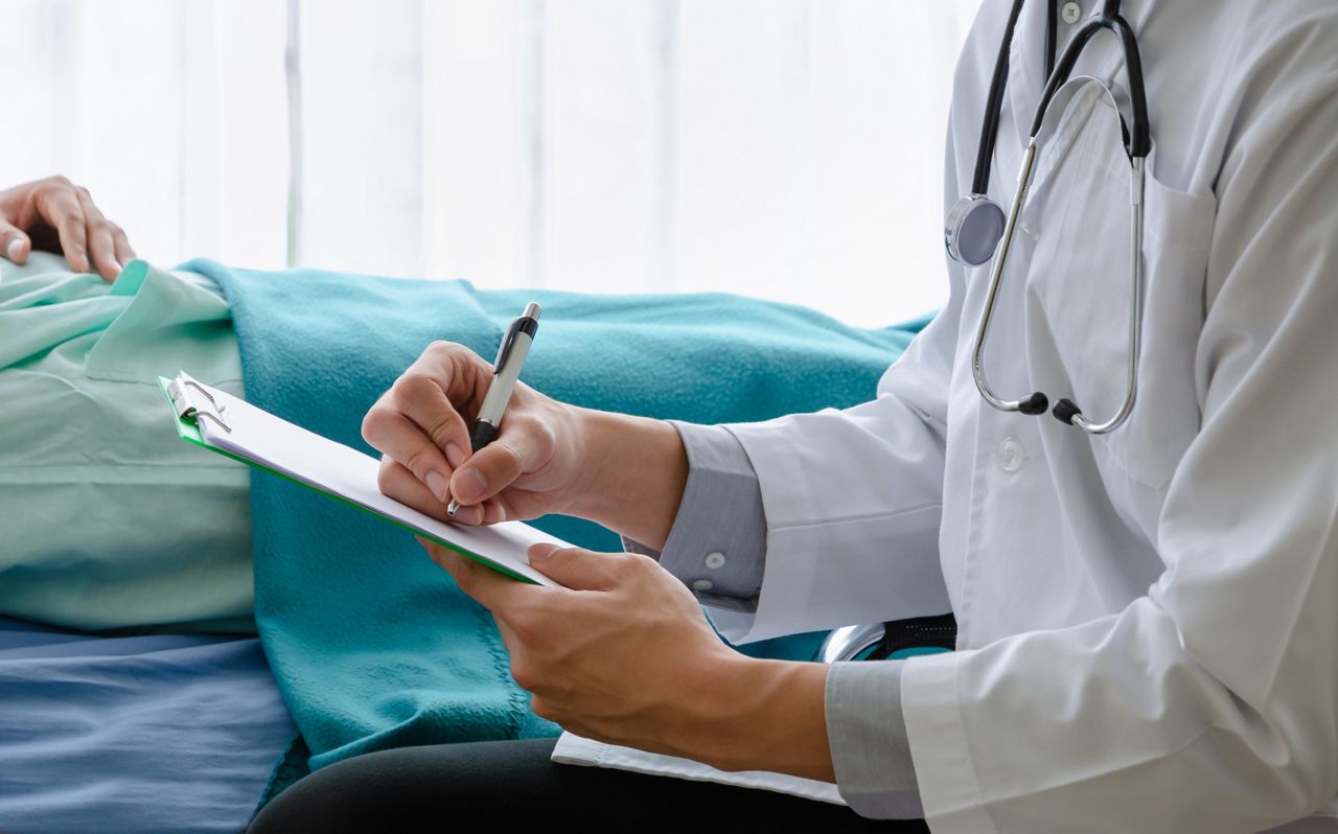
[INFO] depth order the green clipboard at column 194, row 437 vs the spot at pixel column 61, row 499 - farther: The spot at pixel column 61, row 499
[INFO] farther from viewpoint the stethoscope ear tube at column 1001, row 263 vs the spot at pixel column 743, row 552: The spot at pixel column 743, row 552
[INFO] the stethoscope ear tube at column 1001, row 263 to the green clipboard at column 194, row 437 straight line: 0.53 metres
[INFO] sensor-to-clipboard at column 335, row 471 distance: 1.24 metres
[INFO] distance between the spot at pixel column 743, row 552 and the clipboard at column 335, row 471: 0.37 metres
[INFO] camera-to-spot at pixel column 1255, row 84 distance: 1.13 metres
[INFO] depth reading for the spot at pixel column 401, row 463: 1.30 metres
